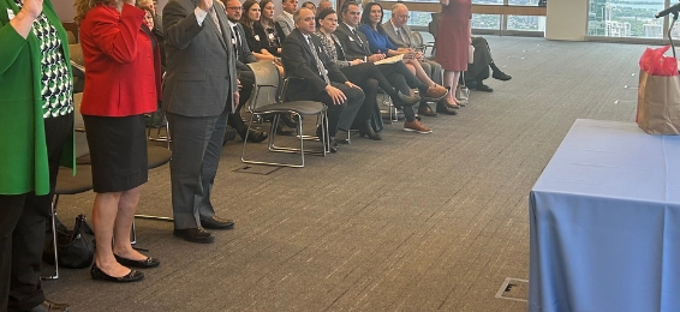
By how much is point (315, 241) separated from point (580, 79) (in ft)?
32.6

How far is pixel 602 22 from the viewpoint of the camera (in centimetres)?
2368

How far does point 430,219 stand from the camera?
5809mm

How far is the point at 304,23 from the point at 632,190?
5.08m

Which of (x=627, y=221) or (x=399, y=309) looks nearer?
(x=627, y=221)

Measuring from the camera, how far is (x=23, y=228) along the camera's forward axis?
3781 mm

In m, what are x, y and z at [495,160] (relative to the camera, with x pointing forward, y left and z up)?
(7.82, -1.27, -0.03)

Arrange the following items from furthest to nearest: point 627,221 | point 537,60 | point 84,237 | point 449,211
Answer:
point 537,60 > point 449,211 > point 84,237 > point 627,221

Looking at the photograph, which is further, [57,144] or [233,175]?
[233,175]

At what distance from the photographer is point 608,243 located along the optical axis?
3197mm

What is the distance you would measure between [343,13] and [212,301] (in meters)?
5.98

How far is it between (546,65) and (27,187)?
45.9ft

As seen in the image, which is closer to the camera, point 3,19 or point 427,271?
point 3,19

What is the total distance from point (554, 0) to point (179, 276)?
20.5 m

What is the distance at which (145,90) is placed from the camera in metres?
4.33

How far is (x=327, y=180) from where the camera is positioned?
6.91 metres

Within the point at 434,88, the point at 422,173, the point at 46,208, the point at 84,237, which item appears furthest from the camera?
the point at 434,88

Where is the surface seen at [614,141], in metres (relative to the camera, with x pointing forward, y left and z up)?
(4.18, -1.21, 0.07)

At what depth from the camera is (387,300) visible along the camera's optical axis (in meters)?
4.29

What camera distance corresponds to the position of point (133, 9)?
4198mm

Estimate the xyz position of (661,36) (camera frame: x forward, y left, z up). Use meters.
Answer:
(23.21, -7.91, 2.94)

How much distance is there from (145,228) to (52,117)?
191cm

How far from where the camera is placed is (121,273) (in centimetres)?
450
